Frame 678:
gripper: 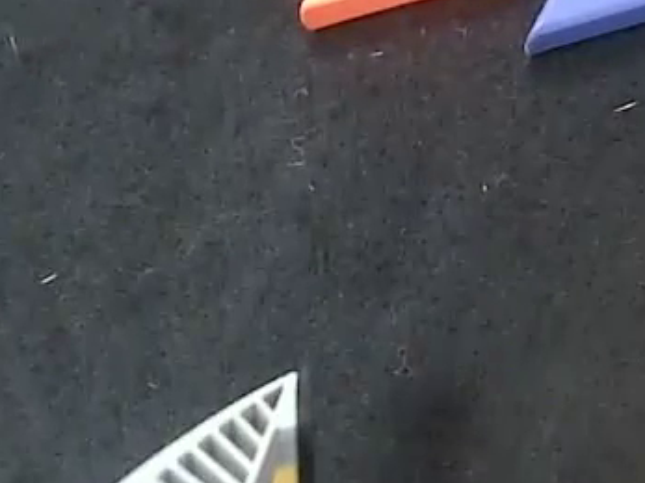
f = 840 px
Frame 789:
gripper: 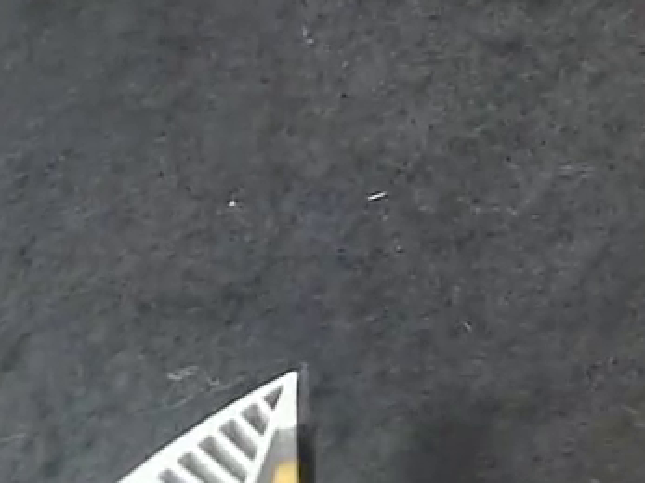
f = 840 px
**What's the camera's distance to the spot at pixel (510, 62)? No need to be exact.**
approx. 160 millimetres

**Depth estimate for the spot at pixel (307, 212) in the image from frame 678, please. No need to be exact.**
approx. 161 millimetres

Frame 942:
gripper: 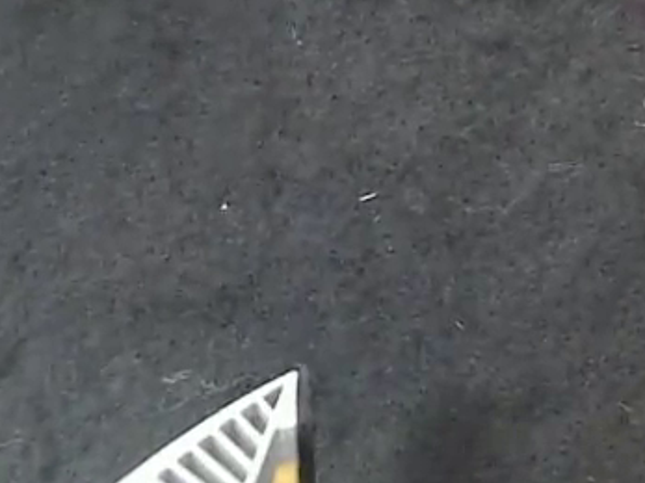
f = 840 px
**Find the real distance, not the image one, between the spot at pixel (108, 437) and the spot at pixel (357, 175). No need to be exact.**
approx. 66 millimetres

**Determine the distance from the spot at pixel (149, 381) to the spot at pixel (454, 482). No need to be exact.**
approx. 57 millimetres

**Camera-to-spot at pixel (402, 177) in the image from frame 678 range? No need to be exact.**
approx. 161 millimetres

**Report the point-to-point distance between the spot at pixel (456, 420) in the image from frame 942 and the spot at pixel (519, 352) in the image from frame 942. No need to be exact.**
approx. 16 millimetres

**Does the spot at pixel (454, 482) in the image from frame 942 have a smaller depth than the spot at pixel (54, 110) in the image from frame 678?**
yep

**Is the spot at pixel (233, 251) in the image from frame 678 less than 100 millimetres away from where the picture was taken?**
nope

